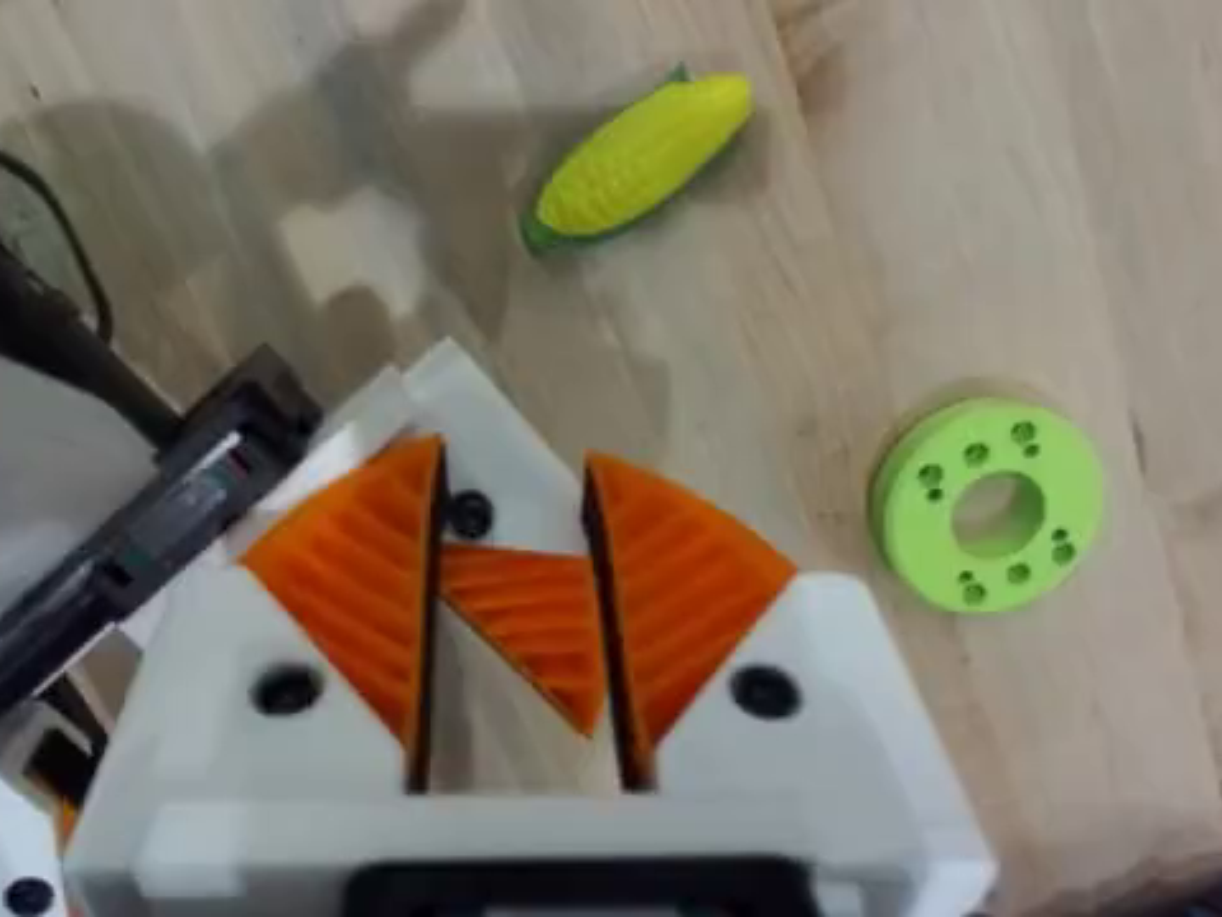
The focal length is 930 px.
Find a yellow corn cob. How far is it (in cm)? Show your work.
Position in the image: (642, 154)
Opposite edges: (528, 246), (745, 77)
Apparent span = sqrt((745 - 528)^2 + (246 - 77)^2) = 275 px
True span ≈ 9.3 cm
Distance = focal length * true span / apparent span = 930 * 9.3 / 275 = 31.5 cm
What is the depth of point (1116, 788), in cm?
43.7
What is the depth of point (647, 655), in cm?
12.5
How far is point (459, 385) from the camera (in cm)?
18.8
